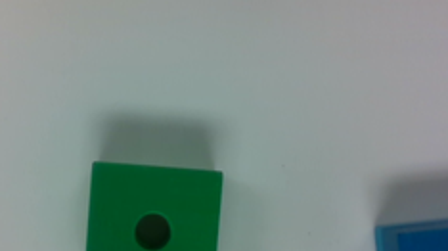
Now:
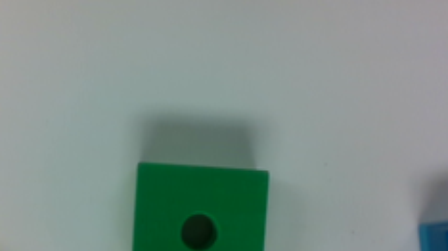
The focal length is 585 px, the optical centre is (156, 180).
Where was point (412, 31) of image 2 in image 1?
[371, 34]
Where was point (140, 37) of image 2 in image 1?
[100, 36]
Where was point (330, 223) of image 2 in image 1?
[287, 224]
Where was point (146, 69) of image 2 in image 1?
[106, 69]
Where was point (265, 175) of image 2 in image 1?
[219, 175]
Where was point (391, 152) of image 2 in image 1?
[348, 154]
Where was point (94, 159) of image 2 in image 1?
[53, 158]
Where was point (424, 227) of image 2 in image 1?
[379, 229]
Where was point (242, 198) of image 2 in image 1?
[195, 198]
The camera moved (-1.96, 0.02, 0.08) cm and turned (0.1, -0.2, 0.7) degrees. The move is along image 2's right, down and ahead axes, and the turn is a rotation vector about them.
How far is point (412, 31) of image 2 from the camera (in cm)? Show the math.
In image 1: (371, 34)
Lens distortion: small
Without the rotation = (371, 34) rotated by (-0.1, 0.2, -0.7) degrees = (371, 32)
Disparity in x = 371 − 412 = -41 px
Pixels from centre = 371 − 156 = 215 px
Depth = (focal length × move right − pixels from centre × move ahead) / disparity = (585 × (-1.96) − 215 × 0.08) / (-41) = (-1146.6 − 17.2) / (-41) = -1163.8 / (-41) = 28.4 cm
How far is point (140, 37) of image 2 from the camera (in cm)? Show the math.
In image 1: (100, 36)
Lens distortion: small
Without the rotation = (100, 36) rotated by (-0.1, 0.2, -0.7) degrees = (100, 38)
Disparity in x = 100 − 140 = -40 px
Pixels from centre = 100 − 156 = -56 px
Depth = (focal length × move right − pixels from centre × move ahead) / disparity = (585 × (-1.96) − (-56) × 0.08) / (-40) = (-1146.6 − (-4.48)) / (-40) = -1142.12 / (-40) = 28.6 cm
